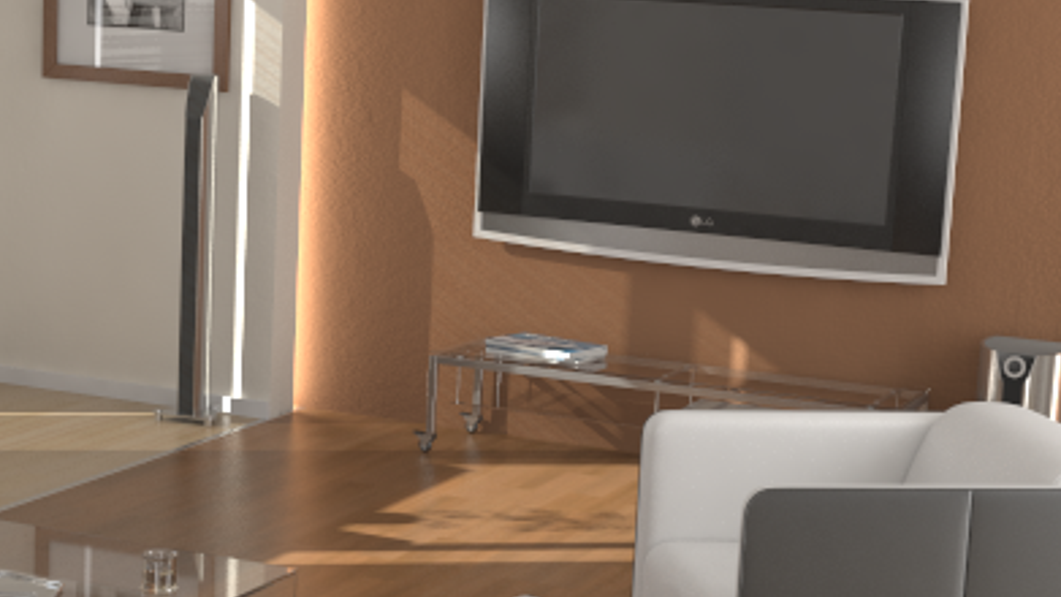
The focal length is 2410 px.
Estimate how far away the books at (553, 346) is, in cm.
782.9
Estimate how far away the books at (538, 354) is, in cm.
783.4
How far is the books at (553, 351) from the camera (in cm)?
783.2
